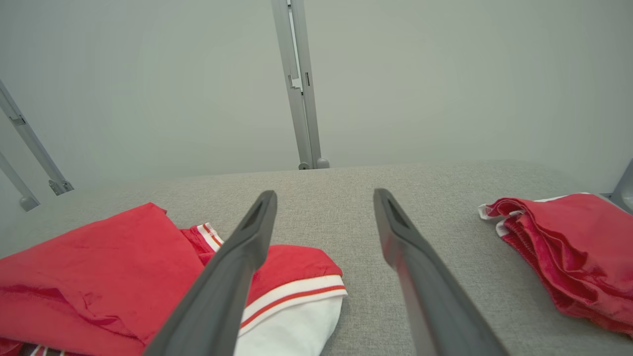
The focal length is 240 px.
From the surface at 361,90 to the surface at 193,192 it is 49.7 centimetres.
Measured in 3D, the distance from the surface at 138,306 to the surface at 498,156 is 88.0 centimetres.
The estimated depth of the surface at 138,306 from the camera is 20.5 centimetres.
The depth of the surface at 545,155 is 69.4 centimetres.
